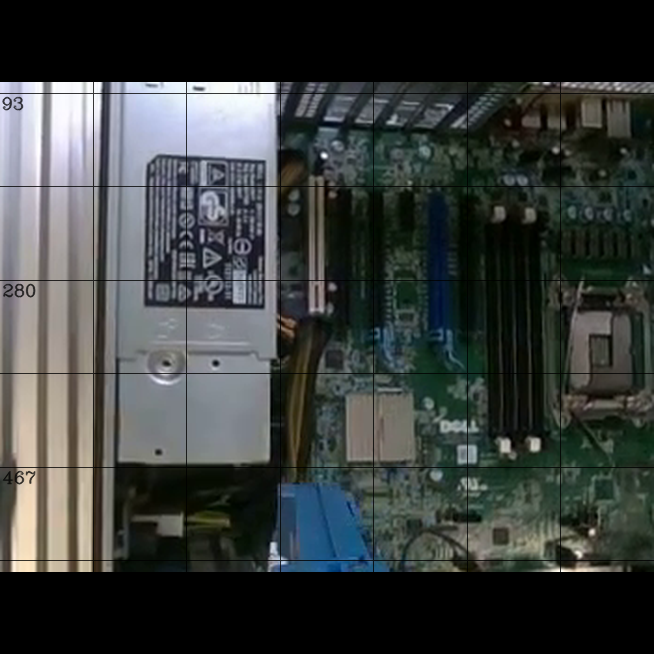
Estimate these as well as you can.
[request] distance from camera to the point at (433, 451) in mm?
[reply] 471 mm.
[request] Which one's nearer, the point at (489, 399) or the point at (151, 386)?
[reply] The point at (151, 386).
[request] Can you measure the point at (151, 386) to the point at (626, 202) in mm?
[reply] 370 mm.
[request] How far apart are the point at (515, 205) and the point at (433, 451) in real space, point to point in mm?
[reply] 172 mm.
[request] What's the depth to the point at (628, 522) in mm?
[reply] 494 mm.
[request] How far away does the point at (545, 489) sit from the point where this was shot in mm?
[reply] 485 mm.
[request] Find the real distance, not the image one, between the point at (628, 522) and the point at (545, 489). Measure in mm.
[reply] 64 mm.
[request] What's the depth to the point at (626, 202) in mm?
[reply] 517 mm.
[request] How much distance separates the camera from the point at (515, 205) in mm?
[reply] 498 mm.
